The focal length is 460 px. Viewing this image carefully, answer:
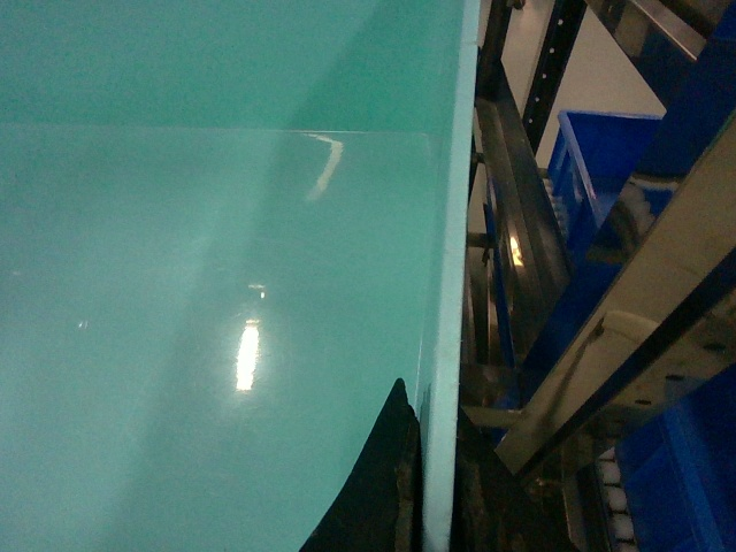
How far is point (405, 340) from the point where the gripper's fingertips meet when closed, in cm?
6.7

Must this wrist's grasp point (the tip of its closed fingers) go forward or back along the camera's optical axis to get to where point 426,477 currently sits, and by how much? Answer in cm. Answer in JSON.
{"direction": "back", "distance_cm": 3.1}

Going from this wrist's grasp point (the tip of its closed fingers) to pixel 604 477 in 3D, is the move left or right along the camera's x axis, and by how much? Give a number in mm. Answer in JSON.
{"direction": "right", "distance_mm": 307}

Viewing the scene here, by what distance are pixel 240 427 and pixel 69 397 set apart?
0.069m

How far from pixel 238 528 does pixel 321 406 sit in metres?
0.047

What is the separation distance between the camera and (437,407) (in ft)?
0.235

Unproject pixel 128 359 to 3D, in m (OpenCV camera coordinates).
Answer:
(-0.095, 0.029, 0.176)

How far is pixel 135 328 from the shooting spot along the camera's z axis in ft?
0.592

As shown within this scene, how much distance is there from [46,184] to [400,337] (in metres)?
0.178

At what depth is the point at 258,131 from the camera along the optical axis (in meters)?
0.210

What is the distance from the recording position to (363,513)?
0.209ft

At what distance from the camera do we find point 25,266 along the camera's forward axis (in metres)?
0.196

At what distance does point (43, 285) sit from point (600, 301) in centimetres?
27.1

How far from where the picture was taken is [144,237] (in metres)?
0.196

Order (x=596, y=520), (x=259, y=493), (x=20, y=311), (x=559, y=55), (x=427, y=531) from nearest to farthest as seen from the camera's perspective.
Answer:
(x=427, y=531)
(x=259, y=493)
(x=20, y=311)
(x=596, y=520)
(x=559, y=55)

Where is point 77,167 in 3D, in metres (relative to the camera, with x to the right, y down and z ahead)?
(-0.138, -0.055, 0.212)

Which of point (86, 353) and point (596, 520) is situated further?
point (596, 520)

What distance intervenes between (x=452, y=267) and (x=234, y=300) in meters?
0.124

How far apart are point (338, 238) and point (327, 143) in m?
0.048

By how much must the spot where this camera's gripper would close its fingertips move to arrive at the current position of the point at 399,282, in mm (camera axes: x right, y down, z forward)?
(0, -24, 77)

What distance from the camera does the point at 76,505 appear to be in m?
0.157

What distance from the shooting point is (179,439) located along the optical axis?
0.163 meters

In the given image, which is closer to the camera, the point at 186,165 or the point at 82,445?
the point at 82,445

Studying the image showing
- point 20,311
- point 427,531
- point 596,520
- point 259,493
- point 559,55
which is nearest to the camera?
point 427,531

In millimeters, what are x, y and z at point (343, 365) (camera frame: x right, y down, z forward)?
(-12, 29, 167)

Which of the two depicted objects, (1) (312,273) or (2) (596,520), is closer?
(1) (312,273)

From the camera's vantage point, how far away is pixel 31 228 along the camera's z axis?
202 millimetres
